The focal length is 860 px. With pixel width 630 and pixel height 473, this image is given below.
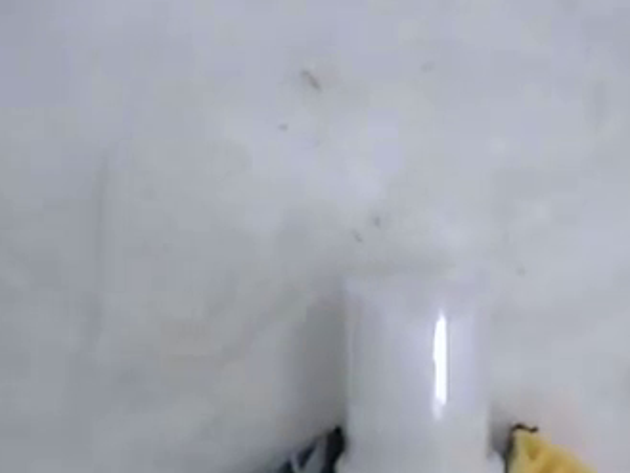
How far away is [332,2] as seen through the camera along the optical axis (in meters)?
0.117

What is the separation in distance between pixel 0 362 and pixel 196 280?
0.029 meters

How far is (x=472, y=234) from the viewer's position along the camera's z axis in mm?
121

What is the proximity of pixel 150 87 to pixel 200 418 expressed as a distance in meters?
0.046

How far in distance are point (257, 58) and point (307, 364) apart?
0.138 ft

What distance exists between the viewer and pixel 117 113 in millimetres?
120

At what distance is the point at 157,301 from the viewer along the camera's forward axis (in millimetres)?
122

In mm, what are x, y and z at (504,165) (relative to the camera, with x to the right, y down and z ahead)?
(26, -10, 120)

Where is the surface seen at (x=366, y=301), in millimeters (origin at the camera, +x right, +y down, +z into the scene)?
(7, 8, 111)

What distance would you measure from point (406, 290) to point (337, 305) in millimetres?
15

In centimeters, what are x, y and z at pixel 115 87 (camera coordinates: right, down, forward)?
(-2.5, -1.9, 11.9)

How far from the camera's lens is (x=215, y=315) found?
0.123 m

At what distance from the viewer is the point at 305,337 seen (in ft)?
0.404

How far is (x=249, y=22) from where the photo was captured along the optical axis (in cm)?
11.8

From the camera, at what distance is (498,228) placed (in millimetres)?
121

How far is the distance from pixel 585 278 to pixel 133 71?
6.8 centimetres

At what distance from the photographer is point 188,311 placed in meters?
0.123
